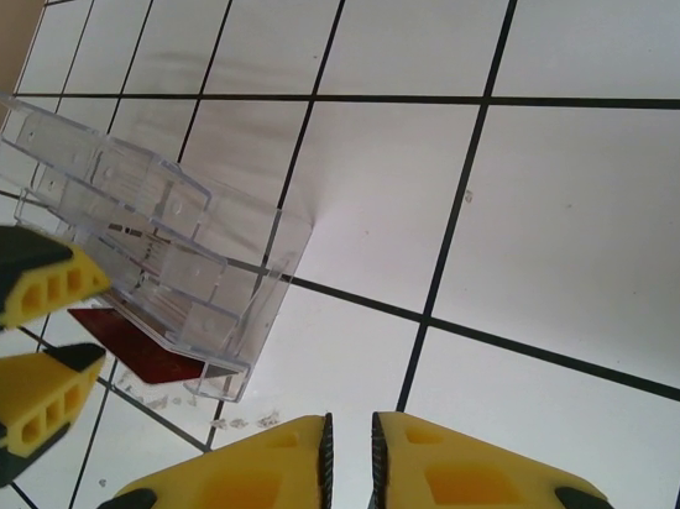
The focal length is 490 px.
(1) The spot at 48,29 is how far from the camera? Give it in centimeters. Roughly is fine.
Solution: About 49cm.
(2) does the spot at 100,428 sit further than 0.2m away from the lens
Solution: Yes.
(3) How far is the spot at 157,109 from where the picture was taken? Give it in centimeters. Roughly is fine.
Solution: About 35cm.
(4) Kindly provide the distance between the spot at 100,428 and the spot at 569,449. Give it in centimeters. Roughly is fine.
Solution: About 28cm.
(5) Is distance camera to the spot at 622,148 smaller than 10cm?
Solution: No.
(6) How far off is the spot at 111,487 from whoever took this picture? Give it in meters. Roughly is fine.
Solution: About 0.29m.
